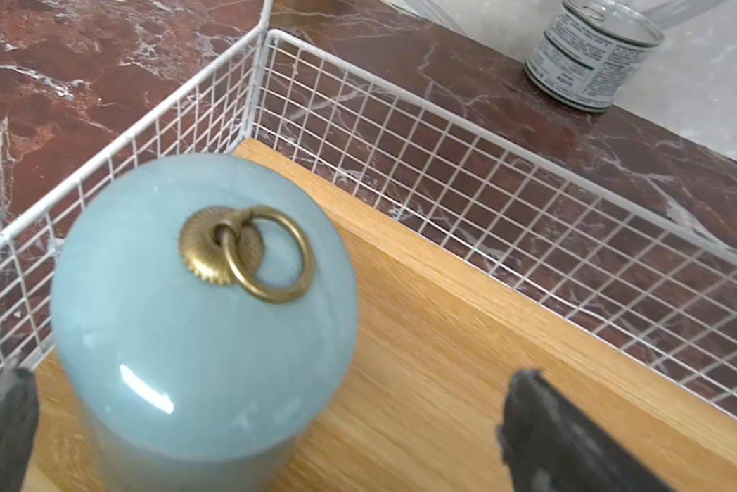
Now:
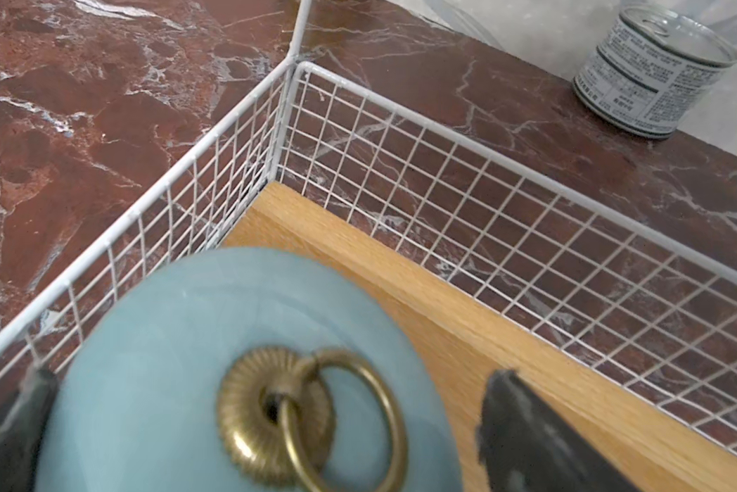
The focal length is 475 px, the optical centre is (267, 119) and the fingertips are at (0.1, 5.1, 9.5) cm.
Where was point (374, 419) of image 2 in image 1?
[292, 248]
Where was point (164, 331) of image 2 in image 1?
[144, 200]
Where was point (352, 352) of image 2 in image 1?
[276, 209]
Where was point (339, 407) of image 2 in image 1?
[267, 242]
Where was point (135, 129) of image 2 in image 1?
[128, 95]
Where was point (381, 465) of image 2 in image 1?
[295, 274]
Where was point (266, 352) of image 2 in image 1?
[216, 208]
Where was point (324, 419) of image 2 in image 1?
[255, 247]
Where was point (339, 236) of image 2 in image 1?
[304, 183]
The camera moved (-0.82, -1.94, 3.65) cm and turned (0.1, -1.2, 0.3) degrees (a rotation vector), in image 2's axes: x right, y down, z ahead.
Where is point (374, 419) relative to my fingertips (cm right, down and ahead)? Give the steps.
Same point in image 1: (292, 248)
Lens distortion: small
With the camera's turn undone = (292, 248) rotated by (-0.1, 1.2, -0.3) degrees = (303, 249)
Shift in y = 249 - 419 = -170 px
Pixels from centre = 249 - 119 = 130 px
Depth = (focal length * move down - pixels from centre * move ahead) / shift = (475 * (-1.94) - 130 * 3.65) / (-170) = (-921.5 - 474.5) / (-170) = -1396 / (-170) = 8.2 cm
Right of the camera ~ 1.9 cm
Down from the camera ~ 4.9 cm
From the fingertips = (right, down, depth) - fingertips = (1.9, 4.9, 8.2) - (0.1, 5.1, 9.5) = (1.8, -0.2, -1.3) cm
Between the fingers? yes
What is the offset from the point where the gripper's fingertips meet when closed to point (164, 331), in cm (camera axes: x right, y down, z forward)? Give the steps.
Same point in image 1: (144, 200)
Lens distortion: small
With the camera's turn undone = (144, 200) rotated by (-0.1, 1.2, -0.3) degrees = (155, 201)
Shift in y = 201 - 331 = -130 px
Pixels from centre = 201 - 119 = 82 px
Depth = (focal length * move down - pixels from centre * move ahead) / shift = (475 * (-1.94) - 82 * 3.65) / (-130) = (-921.5 - 299.3) / (-130) = -1220.8 / (-130) = 9.4 cm
Right of the camera ~ -2.0 cm
Down from the camera ~ 3.9 cm
From the fingertips = (right, down, depth) - fingertips = (-2.0, 3.9, 9.4) - (0.1, 5.1, 9.5) = (-2.1, -1.2, -0.1) cm
Between the fingers? maybe
